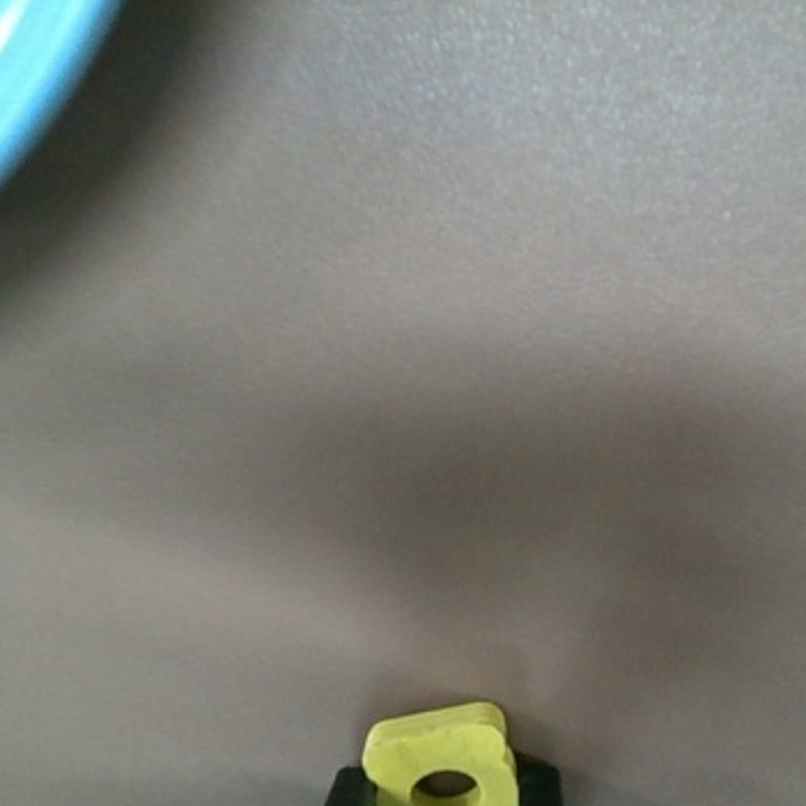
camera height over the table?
It's 137mm up.

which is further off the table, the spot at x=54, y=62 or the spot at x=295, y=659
The spot at x=54, y=62 is higher.

